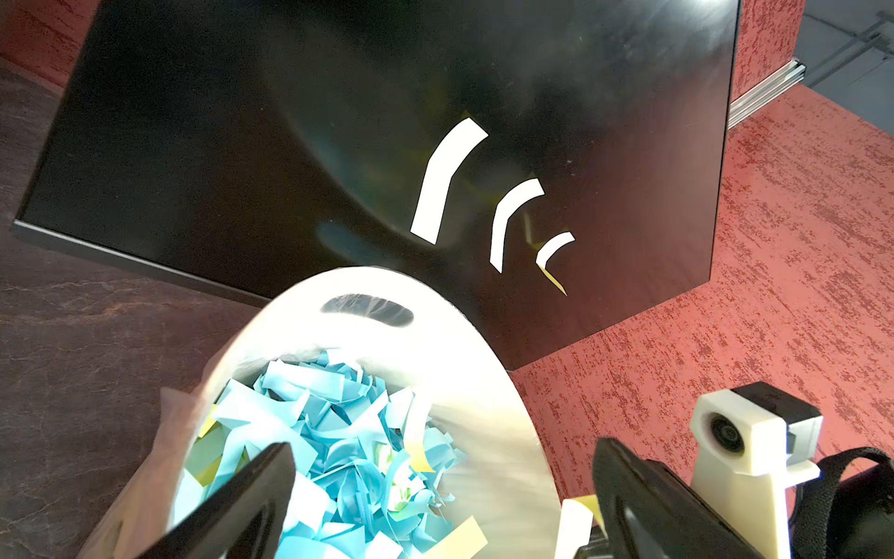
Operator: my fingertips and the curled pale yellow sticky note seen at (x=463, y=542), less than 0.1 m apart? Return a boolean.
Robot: false
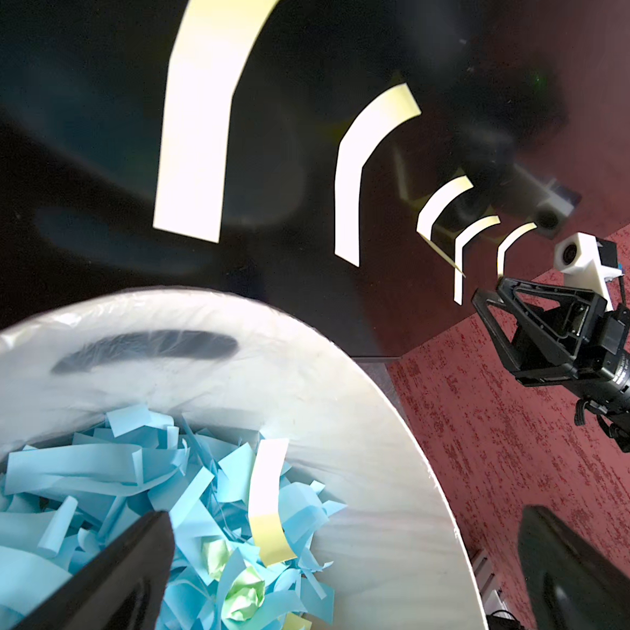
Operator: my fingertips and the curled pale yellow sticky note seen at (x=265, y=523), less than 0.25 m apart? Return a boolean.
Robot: true
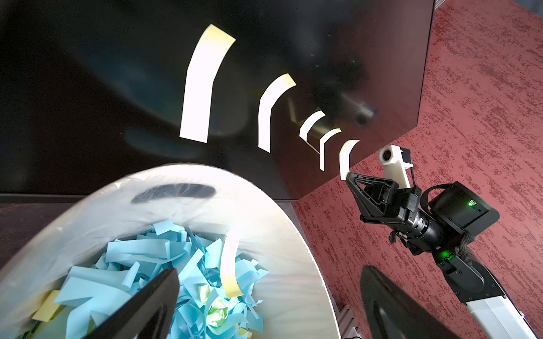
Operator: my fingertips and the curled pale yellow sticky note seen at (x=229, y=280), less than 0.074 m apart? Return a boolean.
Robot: false
